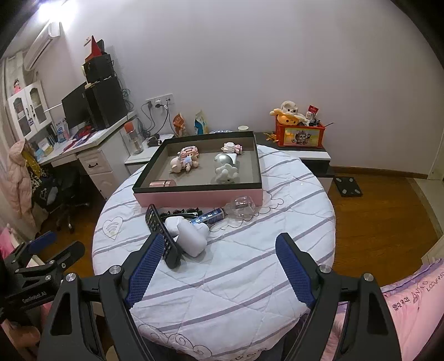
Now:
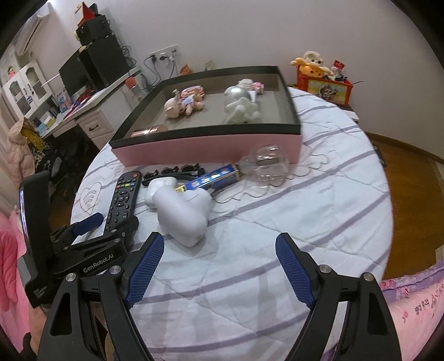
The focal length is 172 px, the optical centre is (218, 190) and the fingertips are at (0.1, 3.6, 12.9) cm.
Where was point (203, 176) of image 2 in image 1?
[202, 215]
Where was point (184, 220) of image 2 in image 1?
[194, 240]
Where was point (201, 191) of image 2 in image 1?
[203, 224]
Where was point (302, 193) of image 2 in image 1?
[264, 224]
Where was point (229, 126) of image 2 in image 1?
[218, 185]
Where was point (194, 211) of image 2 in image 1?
[200, 236]
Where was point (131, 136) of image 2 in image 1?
[149, 186]
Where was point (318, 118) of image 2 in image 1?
[280, 171]
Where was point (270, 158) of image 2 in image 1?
[243, 204]
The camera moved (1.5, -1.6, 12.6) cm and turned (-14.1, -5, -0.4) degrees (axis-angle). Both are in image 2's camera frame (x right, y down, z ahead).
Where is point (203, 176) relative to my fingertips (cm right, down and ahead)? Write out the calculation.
Same point in image 1: (202, 215)
Lens distortion: small
Without the rotation = (202, 215) rotated by (14.1, 5, 0.4) degrees = (217, 172)
Shift in x = 217 − 203 = 14 px
Pixels from centre = 217 − 218 = -1 px
Depth = (focal length × move right − pixels from centre × move ahead) ÷ shift = (172 × 1.5 − (-1) × 12.6) ÷ 14 = (258 − (-12.6)) ÷ 14 = 270.6 ÷ 14 = 19.3 cm
Right of the camera = (x − centre x) × depth ÷ focal length = (203 − 218) × 19.3 ÷ 172 = -1.7 cm
Down from the camera = (y − centre y) × depth ÷ focal length = (176 − 190) × 19.3 ÷ 172 = -1.6 cm
Offset = (right, down, depth) − fingertips = (-1.7, -1.6, 19.3) − (0.1, 3.6, 12.9) = (-1.8, -5.2, 6.4) cm
Between the fingers? no
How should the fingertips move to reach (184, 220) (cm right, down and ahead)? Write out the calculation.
Same point in image 1: (194, 240)
Lens distortion: small
Without the rotation = (194, 240) rotated by (14.1, 5, 0.4) degrees = (210, 196)
Shift in x = 210 − 184 = 26 px
Pixels from centre = 210 − 218 = -8 px
Depth = (focal length × move right − pixels from centre × move ahead) ÷ shift = (172 × 1.5 − (-8) × 12.6) ÷ 26 = (258 − (-100.8)) ÷ 26 = 358.8 ÷ 26 = 13.8 cm
Right of the camera = (x − centre x) × depth ÷ focal length = (184 − 218) × 13.8 ÷ 172 = -2.7 cm
Down from the camera = (y − centre y) × depth ÷ focal length = (220 − 190) × 13.8 ÷ 172 = 2.4 cm
Offset = (right, down, depth) − fingertips = (-2.7, 2.4, 13.8) − (0.1, 3.6, 12.9) = (-2.8, -1.2, 0.9) cm
Between the fingers? maybe
